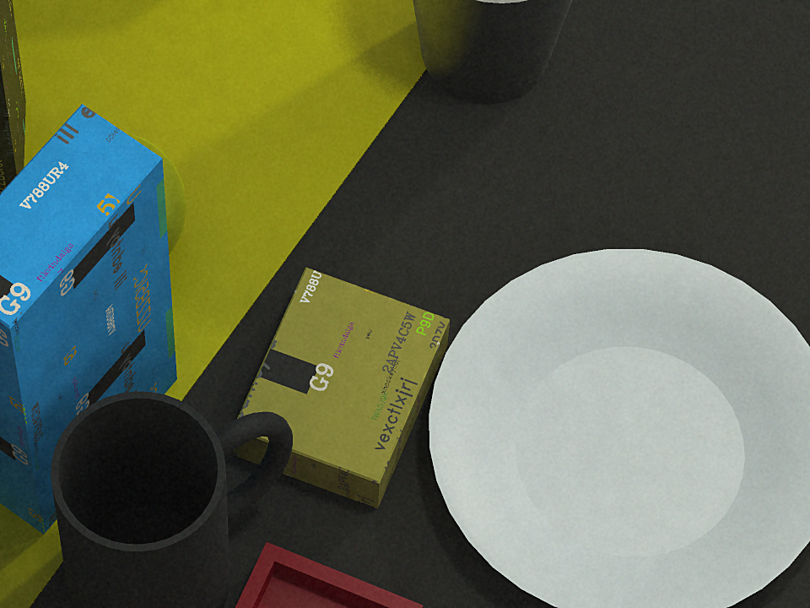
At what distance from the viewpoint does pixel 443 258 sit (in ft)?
4.871

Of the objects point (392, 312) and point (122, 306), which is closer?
point (122, 306)

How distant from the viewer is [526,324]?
4.775 feet

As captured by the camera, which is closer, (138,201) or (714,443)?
(138,201)

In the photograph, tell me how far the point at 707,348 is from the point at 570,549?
0.111 metres

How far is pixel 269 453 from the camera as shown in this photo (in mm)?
1382

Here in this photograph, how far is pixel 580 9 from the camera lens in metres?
1.544

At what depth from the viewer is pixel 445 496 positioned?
4.624 ft

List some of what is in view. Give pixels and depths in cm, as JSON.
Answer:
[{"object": "plate", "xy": [628, 433], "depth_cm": 144.6}, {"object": "mug", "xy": [153, 496], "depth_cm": 141.3}]

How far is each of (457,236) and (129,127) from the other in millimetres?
154

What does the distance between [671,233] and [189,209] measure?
21.1 cm

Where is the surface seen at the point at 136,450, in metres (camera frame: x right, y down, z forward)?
(-0.108, 0.059, 1.371)

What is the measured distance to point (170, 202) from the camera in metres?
1.438

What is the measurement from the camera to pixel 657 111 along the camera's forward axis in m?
1.521

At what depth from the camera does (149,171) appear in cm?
127.6

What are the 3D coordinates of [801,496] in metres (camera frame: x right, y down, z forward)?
(0.165, 0.080, 1.420)

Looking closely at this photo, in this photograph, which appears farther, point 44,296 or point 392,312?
point 392,312

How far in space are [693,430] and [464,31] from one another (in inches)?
7.70
